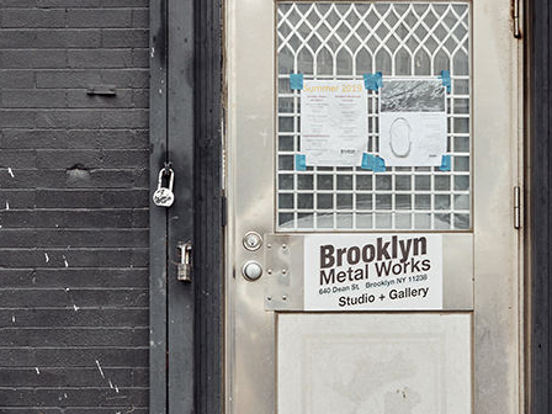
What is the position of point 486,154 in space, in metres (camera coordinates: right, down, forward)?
(0.80, -0.20, 4.35)

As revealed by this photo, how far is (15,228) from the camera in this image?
4466 mm

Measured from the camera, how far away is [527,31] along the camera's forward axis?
436cm

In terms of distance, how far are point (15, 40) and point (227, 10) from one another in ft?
2.60

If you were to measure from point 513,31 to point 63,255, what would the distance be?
189cm

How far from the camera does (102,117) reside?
4450 millimetres

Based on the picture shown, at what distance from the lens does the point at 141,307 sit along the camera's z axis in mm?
4398

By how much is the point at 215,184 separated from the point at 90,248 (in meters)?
0.52

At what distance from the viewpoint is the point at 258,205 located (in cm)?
443

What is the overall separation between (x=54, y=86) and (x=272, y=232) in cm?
97

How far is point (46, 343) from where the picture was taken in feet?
14.5

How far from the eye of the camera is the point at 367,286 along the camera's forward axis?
437 cm

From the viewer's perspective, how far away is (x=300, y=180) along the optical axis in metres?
4.43

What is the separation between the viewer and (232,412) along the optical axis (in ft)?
14.5

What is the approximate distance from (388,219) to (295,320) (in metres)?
0.53

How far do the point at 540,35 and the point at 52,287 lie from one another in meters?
2.06

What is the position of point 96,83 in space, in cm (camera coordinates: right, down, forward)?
(-66, -46, 446)

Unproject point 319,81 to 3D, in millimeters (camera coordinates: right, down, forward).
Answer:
(169, -473, 4424)
